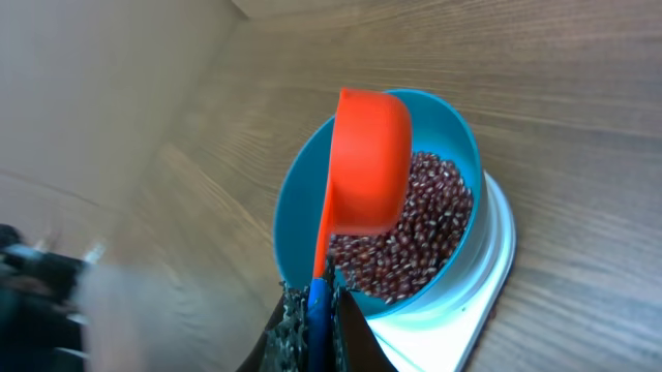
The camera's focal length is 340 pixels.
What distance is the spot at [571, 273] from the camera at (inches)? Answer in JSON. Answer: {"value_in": 8.8}
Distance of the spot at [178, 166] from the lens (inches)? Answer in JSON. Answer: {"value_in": 29.7}
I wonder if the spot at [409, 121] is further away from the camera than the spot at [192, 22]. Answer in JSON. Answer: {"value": false}
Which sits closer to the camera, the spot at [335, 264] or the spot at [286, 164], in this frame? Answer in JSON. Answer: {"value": "spot at [335, 264]"}
